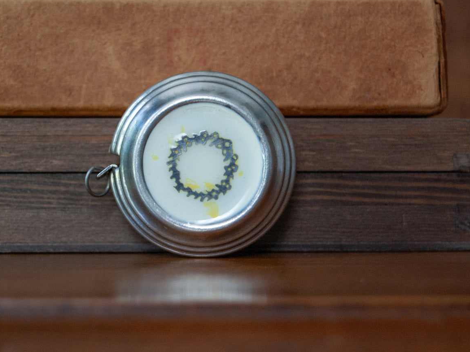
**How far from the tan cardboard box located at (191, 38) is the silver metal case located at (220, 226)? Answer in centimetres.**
6.0

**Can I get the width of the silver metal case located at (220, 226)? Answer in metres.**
0.051

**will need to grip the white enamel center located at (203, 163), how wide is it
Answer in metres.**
0.033

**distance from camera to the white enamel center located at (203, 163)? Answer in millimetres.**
176

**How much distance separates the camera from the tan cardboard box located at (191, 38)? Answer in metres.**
0.194

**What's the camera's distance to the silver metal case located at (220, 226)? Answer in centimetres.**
17.2

